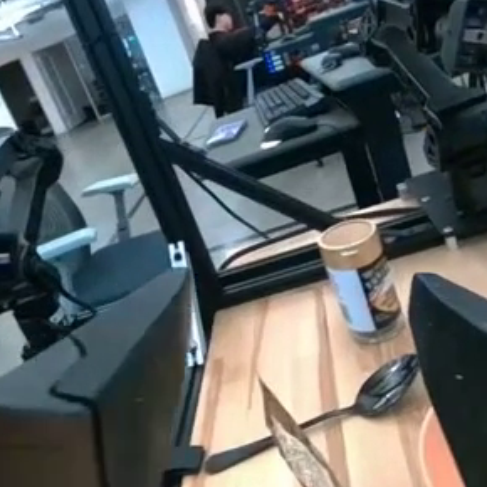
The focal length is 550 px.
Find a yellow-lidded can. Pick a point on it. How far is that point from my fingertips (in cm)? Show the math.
Where the fingertips would meet: pixel (304, 293), depth ≈ 10.9 cm
Yellow-lidded can: pixel (350, 242), depth ≈ 53.2 cm
Ahead = object depth - fingertip depth = 53.2 - 10.9 = 42.3 cm
Right of the fingertips ≈ 8.5 cm
Down from the fingertips ≈ 2.2 cm
Total distance = √(ahead² + right² + down²) = √(42.3² + 8.5² + 2.2²) = 43.2 cm
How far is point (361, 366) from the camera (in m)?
0.515
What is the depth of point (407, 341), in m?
0.525
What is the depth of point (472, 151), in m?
0.642
